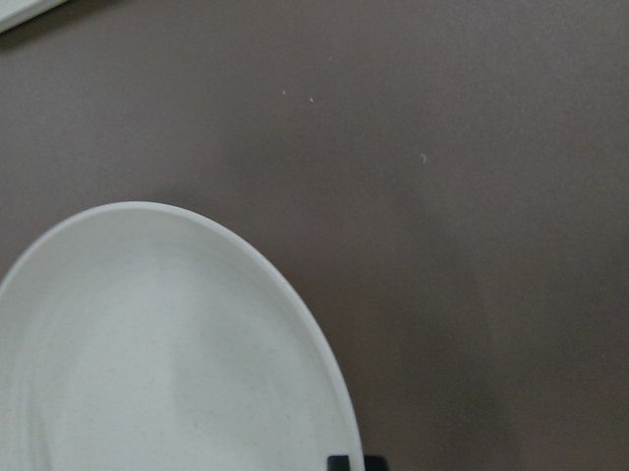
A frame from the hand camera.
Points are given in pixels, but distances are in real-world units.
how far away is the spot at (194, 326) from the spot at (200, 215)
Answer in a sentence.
The straight-line distance between the spot at (200, 215) and the spot at (194, 326) is 4.9 cm.
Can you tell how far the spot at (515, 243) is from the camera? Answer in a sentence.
The z-distance from the camera to the spot at (515, 243) is 16.4 cm.
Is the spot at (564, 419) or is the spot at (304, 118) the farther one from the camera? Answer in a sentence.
Between the spot at (564, 419) and the spot at (304, 118), the one lying at greater depth is the spot at (304, 118).
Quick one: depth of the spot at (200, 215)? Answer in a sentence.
The estimated depth of the spot at (200, 215) from the camera is 19.9 cm.
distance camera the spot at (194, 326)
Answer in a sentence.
Along the camera's viewing axis, the spot at (194, 326) is 20.2 cm out.
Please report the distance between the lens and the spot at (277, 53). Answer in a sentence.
Relative to the camera, the spot at (277, 53) sits at a depth of 21.3 cm.
